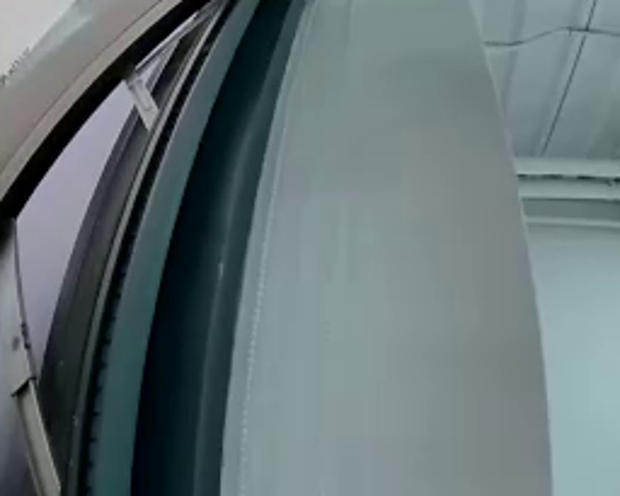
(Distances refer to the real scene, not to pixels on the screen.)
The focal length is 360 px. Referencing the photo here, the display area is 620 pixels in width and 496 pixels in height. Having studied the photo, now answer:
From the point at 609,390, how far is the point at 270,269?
1.857 m

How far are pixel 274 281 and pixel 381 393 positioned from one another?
0.407 ft

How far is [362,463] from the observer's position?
20.5 centimetres

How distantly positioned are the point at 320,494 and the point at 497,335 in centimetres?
16.4

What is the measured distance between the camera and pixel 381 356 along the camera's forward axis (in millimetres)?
240

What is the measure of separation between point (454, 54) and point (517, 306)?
30.8 centimetres

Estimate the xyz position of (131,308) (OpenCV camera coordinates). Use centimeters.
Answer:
(-11.5, 3.4, 22.7)

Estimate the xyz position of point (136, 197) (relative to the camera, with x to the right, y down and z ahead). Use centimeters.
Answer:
(-12.3, -4.0, 26.3)

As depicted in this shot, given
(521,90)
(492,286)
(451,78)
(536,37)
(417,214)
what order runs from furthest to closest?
(521,90)
(536,37)
(451,78)
(417,214)
(492,286)

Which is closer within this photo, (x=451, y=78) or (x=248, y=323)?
(x=248, y=323)

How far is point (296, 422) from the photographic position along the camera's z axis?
23.3cm

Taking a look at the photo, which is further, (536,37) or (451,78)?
(536,37)

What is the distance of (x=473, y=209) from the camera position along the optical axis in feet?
0.921

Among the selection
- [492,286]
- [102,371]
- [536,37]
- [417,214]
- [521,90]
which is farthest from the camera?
[521,90]

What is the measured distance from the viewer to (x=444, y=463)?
189mm

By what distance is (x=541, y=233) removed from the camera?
1.805 metres

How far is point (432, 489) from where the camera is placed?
0.183 m

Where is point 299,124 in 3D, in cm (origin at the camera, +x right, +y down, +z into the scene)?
(-1.2, -12.7, 38.7)

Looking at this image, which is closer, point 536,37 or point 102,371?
point 102,371

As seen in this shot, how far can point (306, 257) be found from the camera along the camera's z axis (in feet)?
0.984

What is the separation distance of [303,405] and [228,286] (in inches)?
4.14

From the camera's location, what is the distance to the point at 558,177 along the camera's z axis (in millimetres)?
1545

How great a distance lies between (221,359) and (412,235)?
0.172 metres
